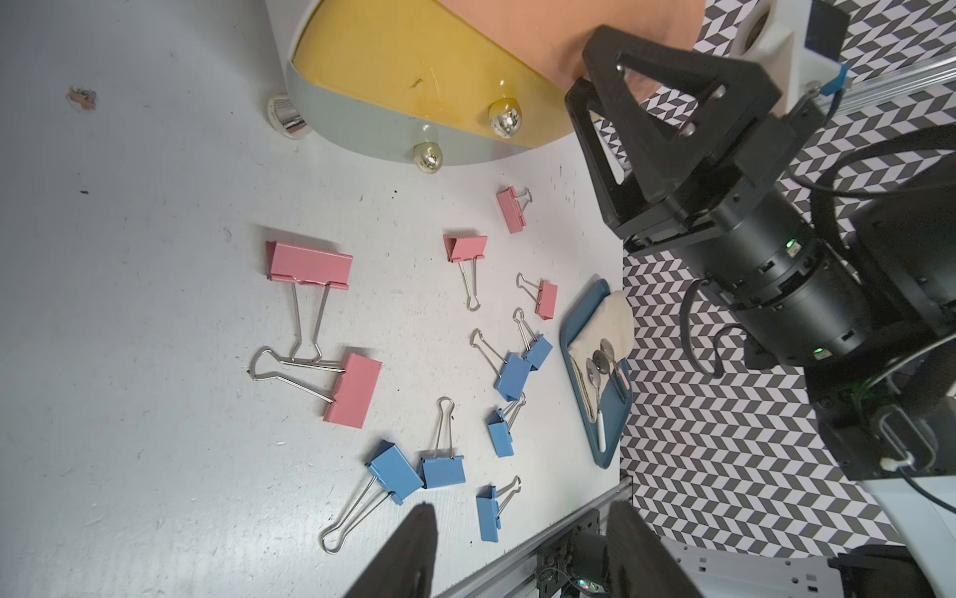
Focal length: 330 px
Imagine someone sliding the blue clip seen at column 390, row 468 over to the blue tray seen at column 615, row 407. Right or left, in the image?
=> Right.
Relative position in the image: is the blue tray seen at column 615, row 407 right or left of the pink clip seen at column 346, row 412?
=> Right.
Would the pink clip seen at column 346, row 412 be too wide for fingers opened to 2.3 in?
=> No.
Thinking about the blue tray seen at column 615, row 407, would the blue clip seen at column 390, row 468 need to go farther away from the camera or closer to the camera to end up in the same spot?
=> Farther.
